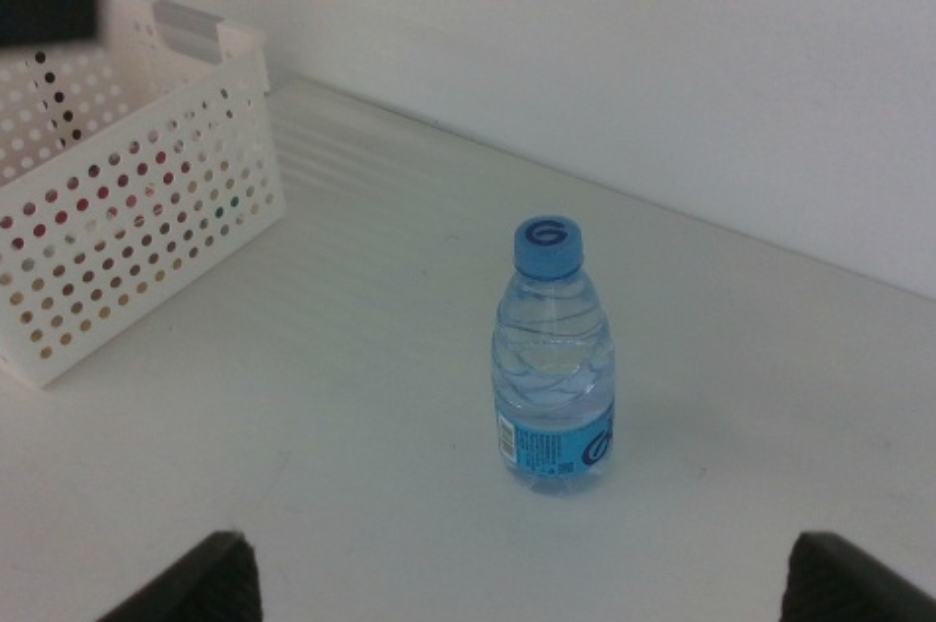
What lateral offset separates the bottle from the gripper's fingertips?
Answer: Should be 2.9 centimetres right.
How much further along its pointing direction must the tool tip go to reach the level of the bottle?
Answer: It's 30.8 centimetres.
